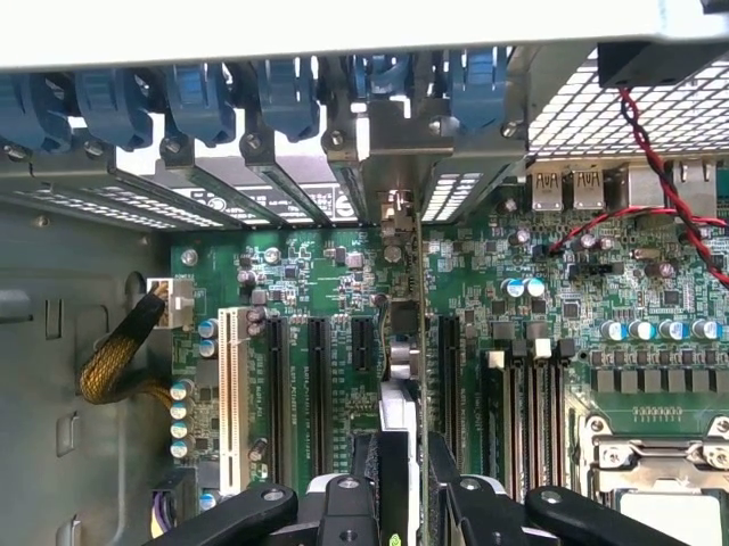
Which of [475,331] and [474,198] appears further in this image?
[475,331]

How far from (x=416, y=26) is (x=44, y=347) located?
0.520ft

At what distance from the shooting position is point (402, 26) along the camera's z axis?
0.065 meters

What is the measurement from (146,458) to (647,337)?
0.238 m

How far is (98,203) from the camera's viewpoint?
14.7cm

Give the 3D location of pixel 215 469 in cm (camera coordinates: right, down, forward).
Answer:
(-7.1, 9.2, 21.4)

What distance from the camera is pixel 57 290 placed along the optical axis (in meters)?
0.159

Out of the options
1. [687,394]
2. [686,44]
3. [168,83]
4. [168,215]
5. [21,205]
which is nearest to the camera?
[686,44]

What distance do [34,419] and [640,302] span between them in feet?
0.817

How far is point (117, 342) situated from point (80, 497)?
65 mm

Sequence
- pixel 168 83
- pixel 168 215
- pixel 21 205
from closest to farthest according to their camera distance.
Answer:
1. pixel 168 83
2. pixel 21 205
3. pixel 168 215

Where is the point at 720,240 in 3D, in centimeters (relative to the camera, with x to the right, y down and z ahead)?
(16.6, -1.8, 20.6)

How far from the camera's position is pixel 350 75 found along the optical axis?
0.337ft

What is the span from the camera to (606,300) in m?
0.209

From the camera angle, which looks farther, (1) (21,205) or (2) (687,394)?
(2) (687,394)

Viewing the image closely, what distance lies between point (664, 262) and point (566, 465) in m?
0.105

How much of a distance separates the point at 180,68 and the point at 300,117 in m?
0.026

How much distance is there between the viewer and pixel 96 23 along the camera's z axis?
0.067 metres

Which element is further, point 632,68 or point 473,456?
point 473,456

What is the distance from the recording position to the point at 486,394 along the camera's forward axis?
0.211 metres

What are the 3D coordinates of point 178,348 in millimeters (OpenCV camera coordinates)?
(-92, 35, 221)

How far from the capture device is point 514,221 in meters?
0.212

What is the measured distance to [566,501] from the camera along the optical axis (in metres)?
0.097
